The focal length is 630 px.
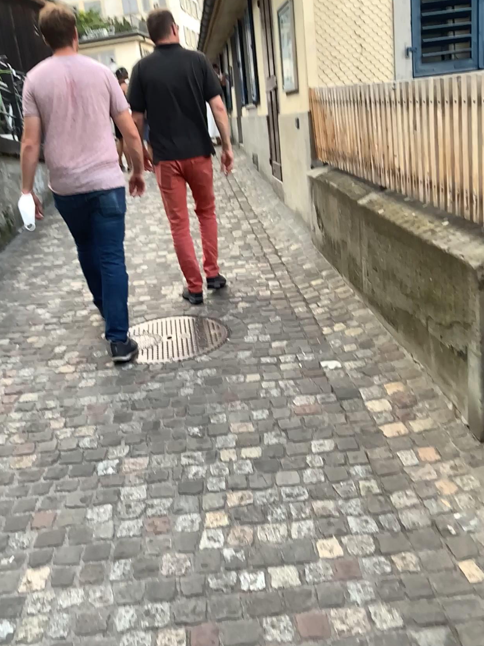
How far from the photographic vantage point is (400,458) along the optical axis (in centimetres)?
245

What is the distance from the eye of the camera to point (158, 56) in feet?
12.7

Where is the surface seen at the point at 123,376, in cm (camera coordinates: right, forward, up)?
(-64, 334, -28)

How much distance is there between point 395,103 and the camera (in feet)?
10.0

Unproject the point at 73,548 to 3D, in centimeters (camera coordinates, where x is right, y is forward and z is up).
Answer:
(-57, 211, -77)

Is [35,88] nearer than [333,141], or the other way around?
[35,88]

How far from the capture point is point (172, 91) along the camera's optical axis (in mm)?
3838

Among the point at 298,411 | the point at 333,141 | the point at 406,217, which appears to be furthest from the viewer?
the point at 333,141

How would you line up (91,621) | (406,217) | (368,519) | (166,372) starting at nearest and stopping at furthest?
(91,621) < (368,519) < (406,217) < (166,372)

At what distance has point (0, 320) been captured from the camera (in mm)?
4330

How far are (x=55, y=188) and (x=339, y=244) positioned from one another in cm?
199

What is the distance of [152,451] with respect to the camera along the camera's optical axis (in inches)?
103

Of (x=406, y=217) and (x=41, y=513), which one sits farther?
(x=406, y=217)

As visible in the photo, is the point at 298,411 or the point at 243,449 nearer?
the point at 243,449

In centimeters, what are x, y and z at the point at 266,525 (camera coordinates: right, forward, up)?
(8, 216, -70)

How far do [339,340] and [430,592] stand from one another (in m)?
1.80

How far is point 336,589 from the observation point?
73.4 inches

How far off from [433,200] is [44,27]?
2133 millimetres

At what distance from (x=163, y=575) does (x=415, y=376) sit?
62.5 inches

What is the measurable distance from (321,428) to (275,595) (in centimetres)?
94

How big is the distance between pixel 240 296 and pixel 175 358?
97 cm

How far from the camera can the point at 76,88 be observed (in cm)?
319

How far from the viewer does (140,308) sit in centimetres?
430
